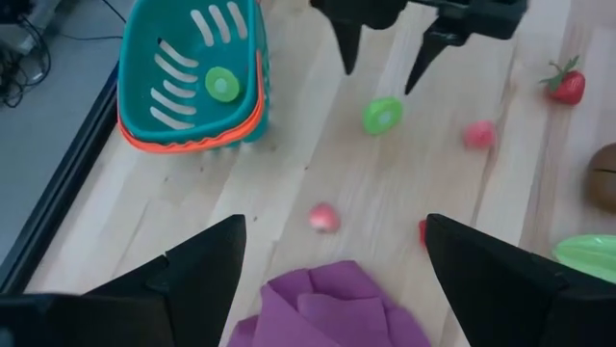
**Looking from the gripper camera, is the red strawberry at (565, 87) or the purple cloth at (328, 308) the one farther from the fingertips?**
red strawberry

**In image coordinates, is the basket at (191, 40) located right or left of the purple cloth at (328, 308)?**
left

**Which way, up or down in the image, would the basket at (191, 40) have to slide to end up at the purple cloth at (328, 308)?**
down

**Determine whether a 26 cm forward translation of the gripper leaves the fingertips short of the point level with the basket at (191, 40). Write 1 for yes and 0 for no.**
1

